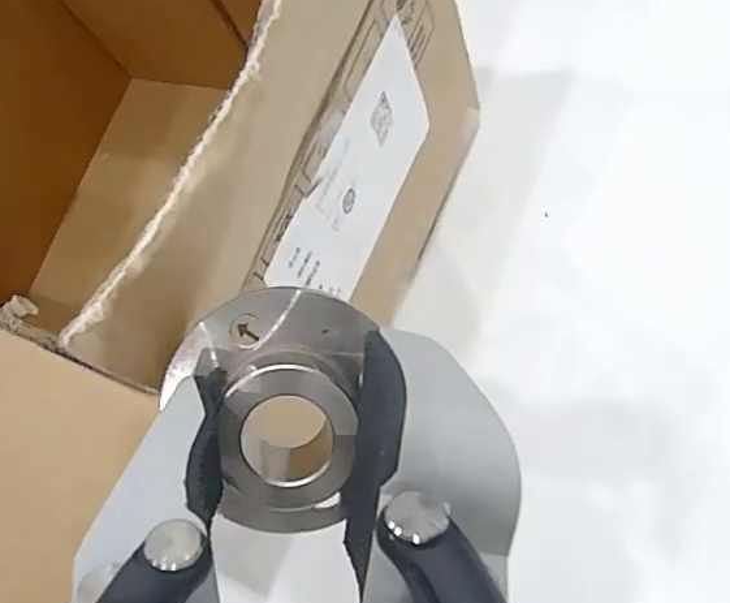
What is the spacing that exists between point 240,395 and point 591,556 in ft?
0.857

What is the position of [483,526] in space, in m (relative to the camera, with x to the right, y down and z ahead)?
(0.016, 0.033, 0.088)

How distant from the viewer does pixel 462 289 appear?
0.379 m

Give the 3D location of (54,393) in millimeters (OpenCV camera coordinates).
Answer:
(-126, 40, 245)

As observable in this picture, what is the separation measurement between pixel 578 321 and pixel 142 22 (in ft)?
1.147

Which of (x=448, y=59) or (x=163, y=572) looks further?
(x=448, y=59)

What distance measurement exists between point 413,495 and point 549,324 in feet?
0.949

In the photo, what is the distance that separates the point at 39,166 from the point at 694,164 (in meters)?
0.434

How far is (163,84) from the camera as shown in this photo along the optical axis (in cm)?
51.8

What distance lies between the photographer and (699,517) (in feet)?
0.992

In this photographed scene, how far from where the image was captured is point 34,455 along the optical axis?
23.5 centimetres

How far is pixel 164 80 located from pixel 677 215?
1.274 ft

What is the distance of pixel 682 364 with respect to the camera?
32.8 cm

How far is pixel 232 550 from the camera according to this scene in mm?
374

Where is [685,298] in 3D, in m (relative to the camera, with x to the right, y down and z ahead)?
(0.165, 0.003, 0.338)

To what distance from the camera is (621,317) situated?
34.5 centimetres

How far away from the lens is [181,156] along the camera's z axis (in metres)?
0.487

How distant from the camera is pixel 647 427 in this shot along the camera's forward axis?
0.323m

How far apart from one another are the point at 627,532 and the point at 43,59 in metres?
0.479
